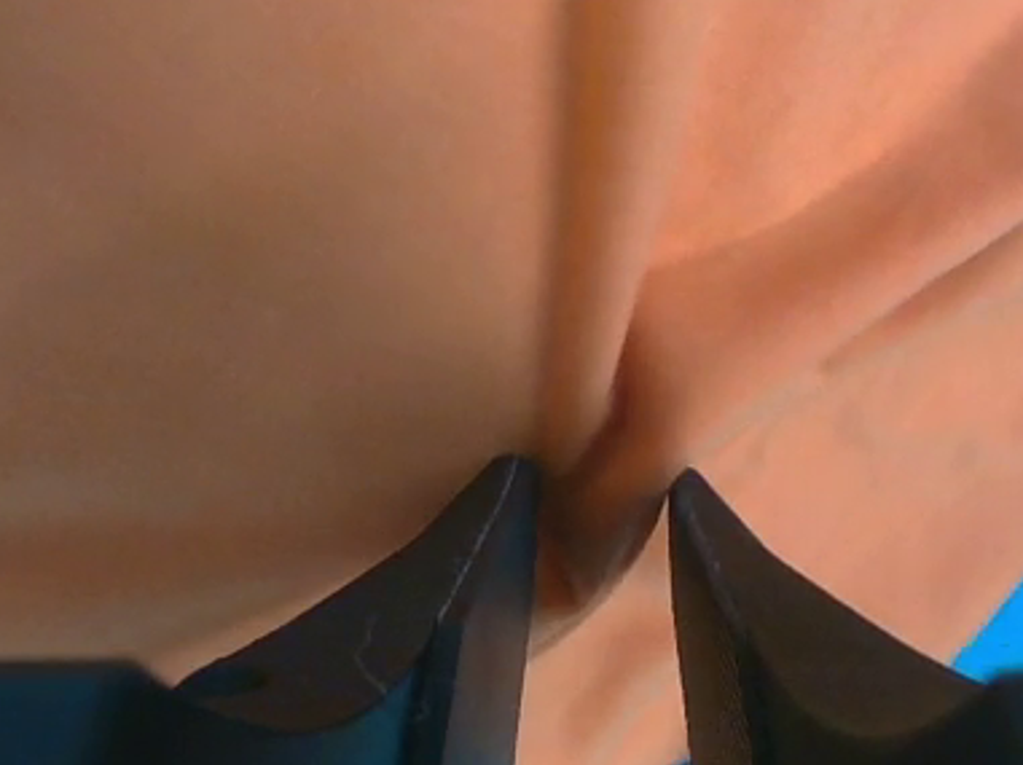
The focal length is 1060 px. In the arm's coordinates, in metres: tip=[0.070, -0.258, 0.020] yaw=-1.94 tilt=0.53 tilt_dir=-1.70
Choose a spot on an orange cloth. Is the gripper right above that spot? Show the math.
Orange cloth: pixel (304, 106)
Spot straight below the gripper: (585, 474)
Error right in the picture ≈ -0.028 m
Error up in the picture ≈ 0.064 m
Picture right, in the arm's axes = (cos(yaw), sin(yaw)) = (cos(-1.94), sin(-1.94)) = (-0.361, -0.933)
Picture up, in the arm's axes = (-sin(yaw), cos(yaw)) = (0.933, -0.361)
Move = error right * picture right + error up * picture up = -0.028 * (-0.361, -0.933) + 0.064 * (0.933, -0.361) = (0.070, 0.003) m
New position = tip + move = (0.070, -0.258) + (0.070, 0.003) = (0.140, -0.255) m
Distance to move = sqrt(0.070^2 + 0.003^2) = 0.070 m
Lined up (within 0.02 m)? 0.070 >= 0.02, so no
